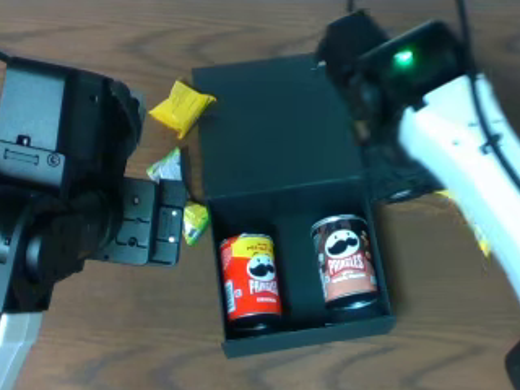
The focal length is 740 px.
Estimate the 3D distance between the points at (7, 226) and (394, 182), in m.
0.416
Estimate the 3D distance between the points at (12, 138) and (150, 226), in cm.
14.6
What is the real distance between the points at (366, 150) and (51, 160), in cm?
36.8
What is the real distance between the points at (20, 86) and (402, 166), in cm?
34.1
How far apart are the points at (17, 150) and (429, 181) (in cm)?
39.5
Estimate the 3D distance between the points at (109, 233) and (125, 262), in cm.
3.9
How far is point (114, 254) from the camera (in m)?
0.555
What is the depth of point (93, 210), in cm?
48.2
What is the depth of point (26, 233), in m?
0.374
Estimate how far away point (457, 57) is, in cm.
53.8
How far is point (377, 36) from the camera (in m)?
0.617
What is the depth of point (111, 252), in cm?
55.5
